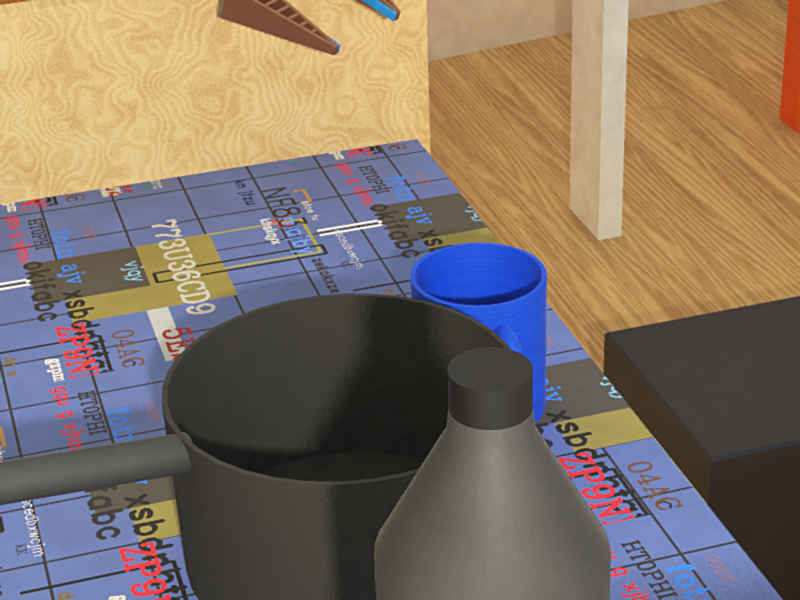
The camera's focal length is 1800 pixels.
[request] Next: point 689,312 or the pot at 287,422, which is closer to the camera?
[reply] pot at 287,422
[request] How far away from the viewer does point 249,487 sit, in cm? Roughly is fine. Leave out the unit.
[reply] 93
[request] the depth at point 190,423, in cm? Roughly is fine. Leave out the unit.
[reply] 105
[request] Estimate, in the real 3D scene, the distance from point 510,283 to the pot at 287,422. Measure in cm. Roughly is fine. Leave out the unit.
[reply] 18
